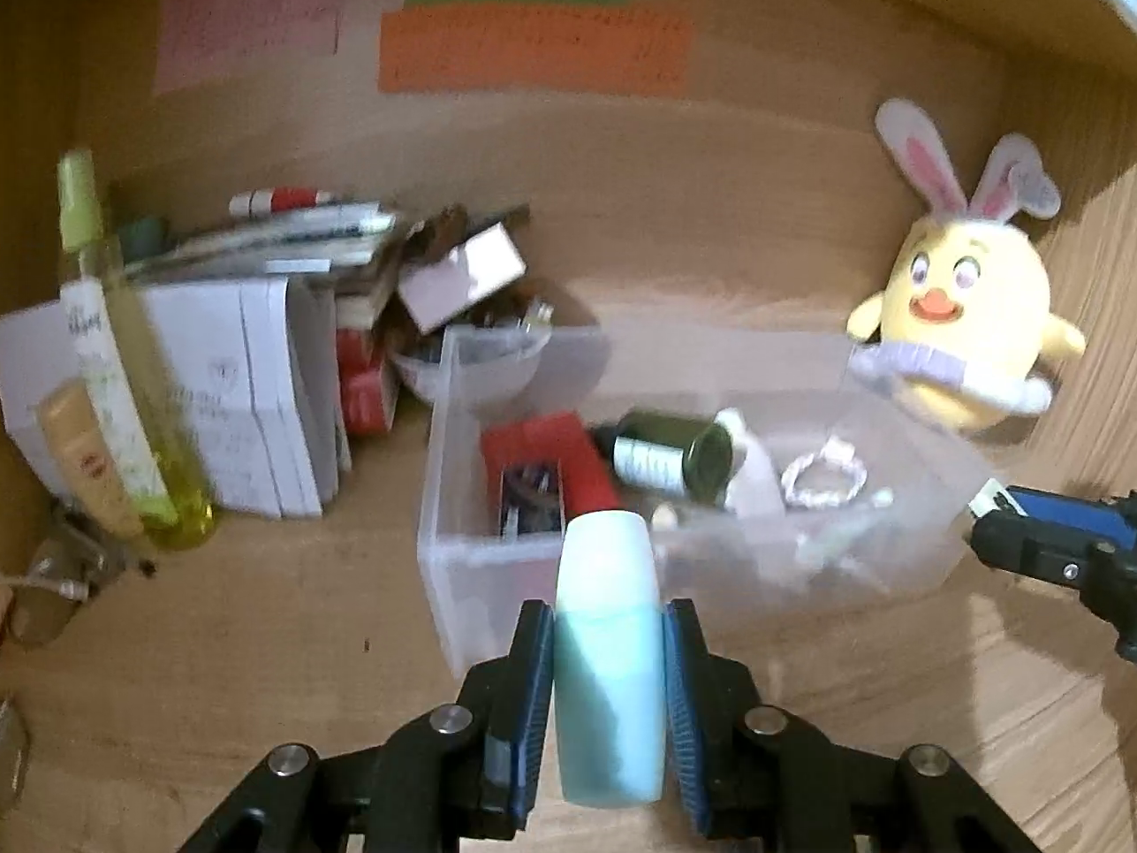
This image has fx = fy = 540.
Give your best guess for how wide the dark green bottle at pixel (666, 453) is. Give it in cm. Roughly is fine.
4
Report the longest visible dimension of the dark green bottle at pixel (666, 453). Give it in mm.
78
